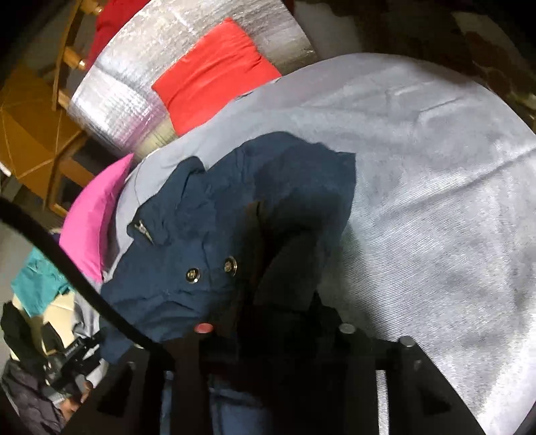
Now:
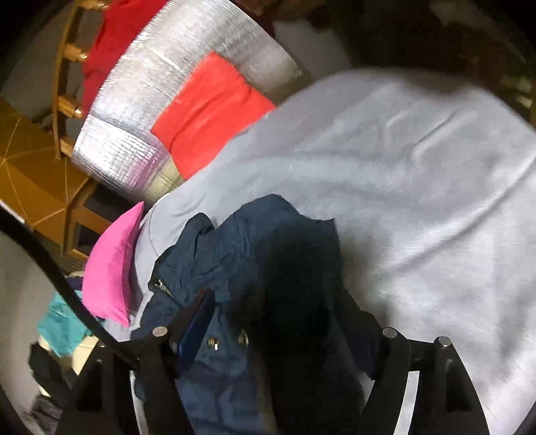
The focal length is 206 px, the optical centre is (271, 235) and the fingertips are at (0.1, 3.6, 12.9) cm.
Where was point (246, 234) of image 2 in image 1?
[246, 165]
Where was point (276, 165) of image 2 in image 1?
[280, 116]
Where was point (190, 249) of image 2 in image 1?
[178, 189]
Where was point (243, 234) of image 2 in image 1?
[242, 166]
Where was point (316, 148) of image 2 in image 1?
[323, 105]
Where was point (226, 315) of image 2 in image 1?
[212, 245]
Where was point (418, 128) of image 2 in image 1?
[426, 101]
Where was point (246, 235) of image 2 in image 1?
[245, 166]
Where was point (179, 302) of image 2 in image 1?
[158, 244]
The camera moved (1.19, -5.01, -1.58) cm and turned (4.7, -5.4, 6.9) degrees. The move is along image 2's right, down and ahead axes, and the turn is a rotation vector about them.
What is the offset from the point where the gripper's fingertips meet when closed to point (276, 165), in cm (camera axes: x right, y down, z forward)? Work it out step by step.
In image 1: (280, 116)
Lens distortion: too large to triangulate
Depth by eye ≈ 29.2 cm
Right of the camera ≈ 0.8 cm
Down from the camera ≈ -10.2 cm
Offset = (right, down, depth) − fingertips = (0.8, -10.2, 29.2) − (0.1, 3.6, 12.9) = (0.7, -13.8, 16.3) cm
Would the fingertips close on that exact spot? no
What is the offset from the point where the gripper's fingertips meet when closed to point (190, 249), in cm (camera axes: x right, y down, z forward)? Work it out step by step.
In image 1: (178, 189)
Lens distortion: too large to triangulate
Depth by eye ≈ 29.0 cm
Right of the camera ≈ -12.1 cm
Down from the camera ≈ 2.1 cm
Offset = (right, down, depth) − fingertips = (-12.1, 2.1, 29.0) − (0.1, 3.6, 12.9) = (-12.2, -1.5, 16.1) cm
Would the fingertips close on that exact spot? no
